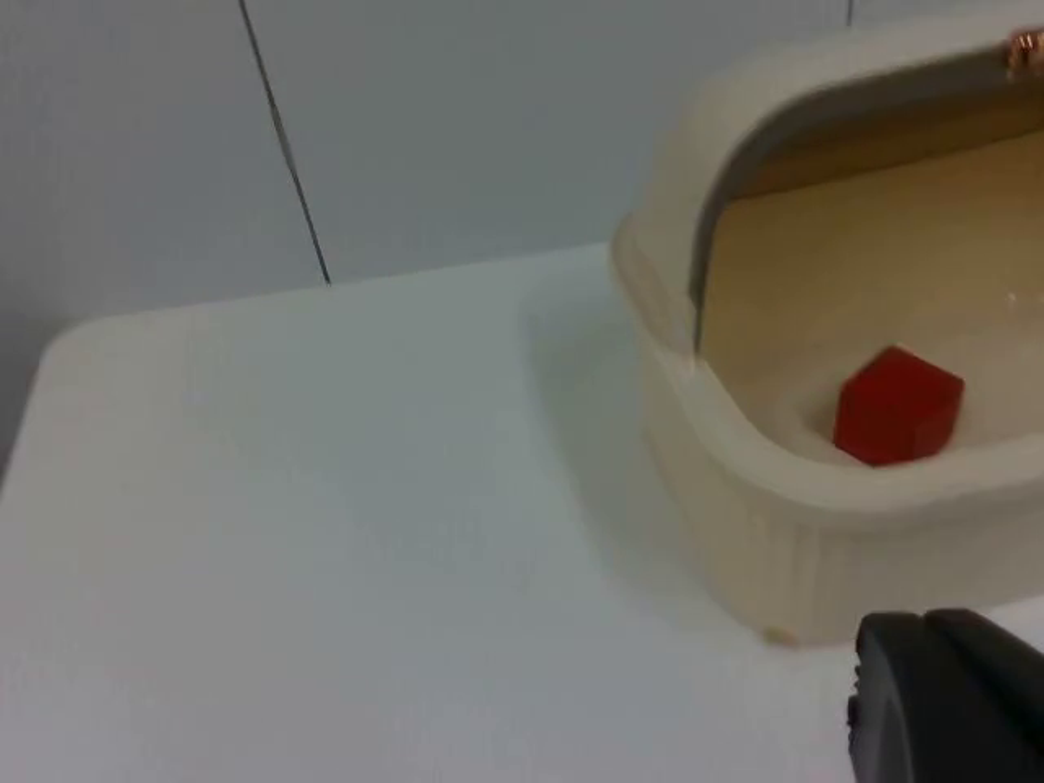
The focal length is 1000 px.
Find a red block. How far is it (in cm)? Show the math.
Pixel: (896, 403)
Edge pixels: (842, 385), (950, 439)
Span in pixels = √((950 - 842)² + (439 - 385)²) = 121 px
Physical span ≈ 7.0 cm
Distance from the camera = focal length · physical span / span in pixels = 1000 · 7.0 / 121 = 57.9 cm
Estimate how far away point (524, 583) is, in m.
0.554
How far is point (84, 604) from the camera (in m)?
0.571
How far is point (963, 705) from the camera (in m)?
0.093
